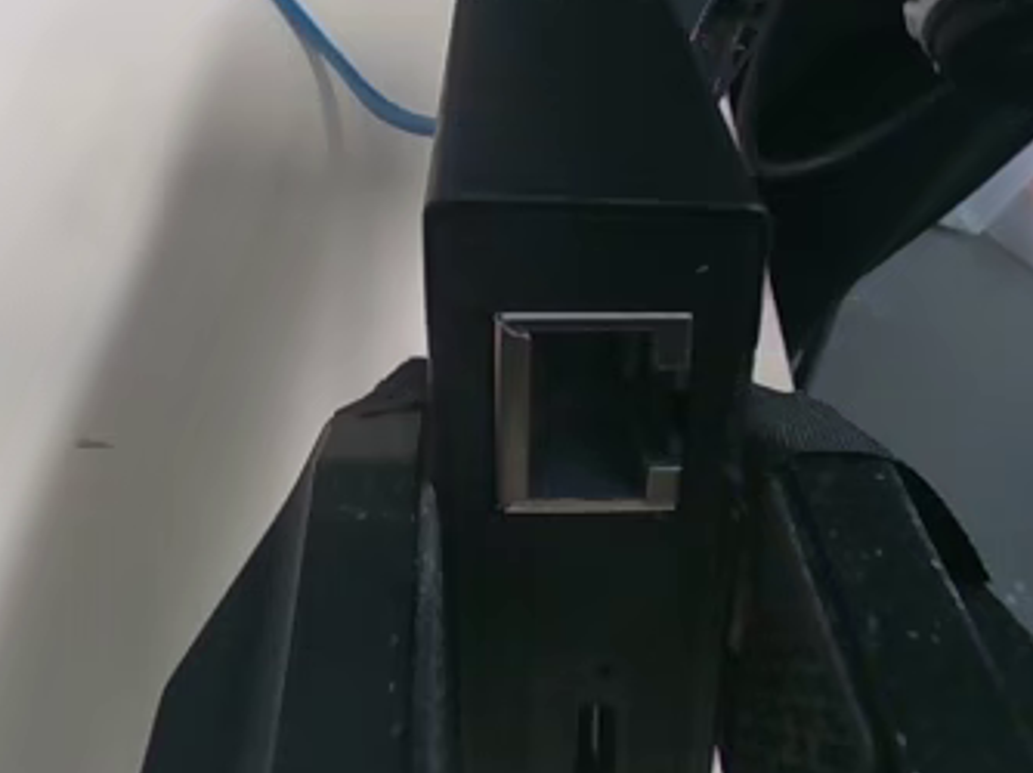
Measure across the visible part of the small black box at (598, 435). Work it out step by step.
Real size ≈ 1.9 cm
Opposite edges: (434, 435), (737, 435)
Apparent size = 737 - 434 = 303 px
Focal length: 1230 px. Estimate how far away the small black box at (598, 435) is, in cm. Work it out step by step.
Depth = focal length · real size / apparent size = 1230 · 1.9 / 303 = 7.7 cm
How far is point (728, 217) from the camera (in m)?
0.073
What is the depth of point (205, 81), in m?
0.338
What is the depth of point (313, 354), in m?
0.269
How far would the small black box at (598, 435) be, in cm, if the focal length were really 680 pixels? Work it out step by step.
Depth = focal length · real size / apparent size = 680 · 1.9 / 303 = 4.3 cm
